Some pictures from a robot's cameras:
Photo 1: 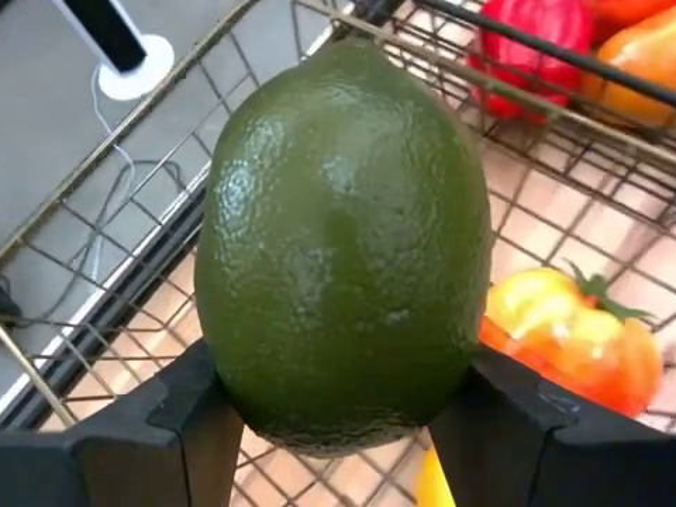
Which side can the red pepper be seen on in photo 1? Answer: right
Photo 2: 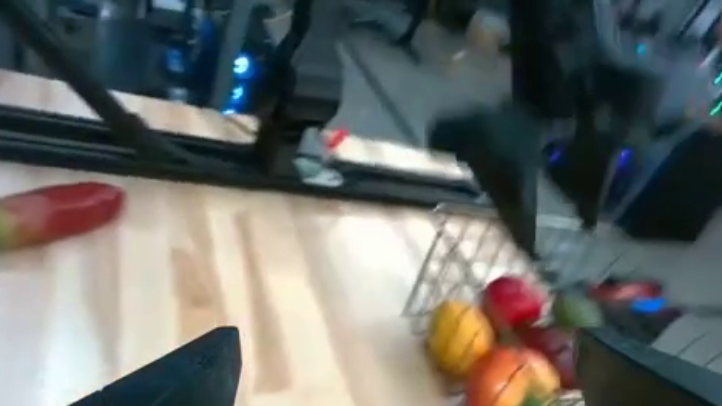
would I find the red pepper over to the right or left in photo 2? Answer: left
